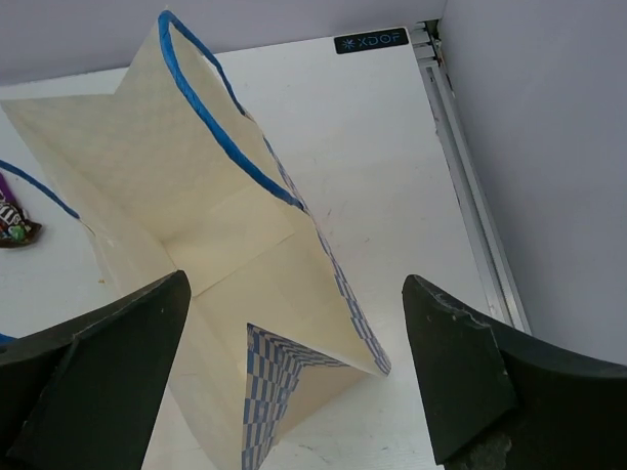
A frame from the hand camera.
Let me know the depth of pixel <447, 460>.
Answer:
Around 10.3 cm.
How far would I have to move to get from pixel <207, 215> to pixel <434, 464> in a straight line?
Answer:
Around 38.3 cm.
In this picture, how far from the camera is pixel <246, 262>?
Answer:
Around 49.3 cm.
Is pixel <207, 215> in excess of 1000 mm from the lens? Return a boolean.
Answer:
False
